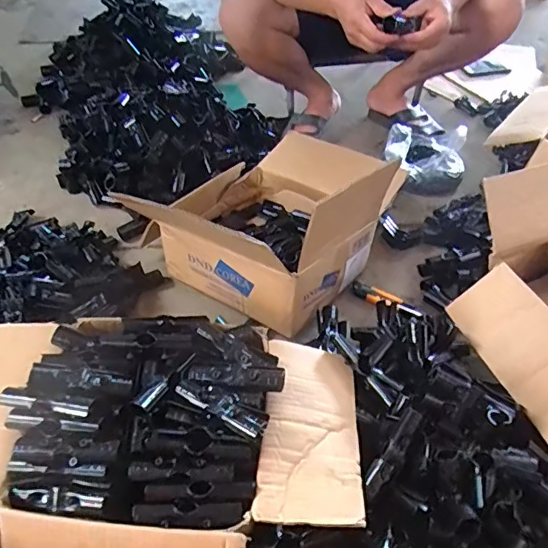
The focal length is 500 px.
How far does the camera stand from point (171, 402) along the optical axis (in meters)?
0.669

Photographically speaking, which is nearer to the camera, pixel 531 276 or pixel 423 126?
pixel 531 276

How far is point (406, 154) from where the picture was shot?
126.5 centimetres

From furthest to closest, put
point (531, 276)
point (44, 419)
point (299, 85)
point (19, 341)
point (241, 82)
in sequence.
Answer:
point (241, 82)
point (299, 85)
point (531, 276)
point (19, 341)
point (44, 419)

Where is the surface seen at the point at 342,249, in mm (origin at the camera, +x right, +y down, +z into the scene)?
(123, -44, 906)

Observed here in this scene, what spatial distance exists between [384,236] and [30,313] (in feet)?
2.398

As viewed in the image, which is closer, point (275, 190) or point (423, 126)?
point (275, 190)

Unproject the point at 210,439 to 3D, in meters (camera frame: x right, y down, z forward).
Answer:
(-0.079, 0.206, 0.630)

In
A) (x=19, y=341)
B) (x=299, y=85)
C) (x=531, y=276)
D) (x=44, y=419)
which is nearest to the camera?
(x=44, y=419)

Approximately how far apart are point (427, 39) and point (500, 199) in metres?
0.351

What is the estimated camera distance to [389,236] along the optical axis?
1123 mm

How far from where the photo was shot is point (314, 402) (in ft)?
2.350

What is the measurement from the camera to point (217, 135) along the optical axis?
1172 millimetres

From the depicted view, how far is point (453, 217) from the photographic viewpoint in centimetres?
111.9

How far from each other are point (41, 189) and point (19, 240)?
0.951ft

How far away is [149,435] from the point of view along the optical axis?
25.48 inches

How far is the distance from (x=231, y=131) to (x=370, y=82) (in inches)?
17.08

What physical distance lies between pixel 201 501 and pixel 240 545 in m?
0.068

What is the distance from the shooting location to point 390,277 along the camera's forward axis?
1.055m

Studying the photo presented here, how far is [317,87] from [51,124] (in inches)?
28.93

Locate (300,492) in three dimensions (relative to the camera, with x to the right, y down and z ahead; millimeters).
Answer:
(33, 274, 633)

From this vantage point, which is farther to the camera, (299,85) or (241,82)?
(241,82)

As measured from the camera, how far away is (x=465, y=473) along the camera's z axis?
655 mm
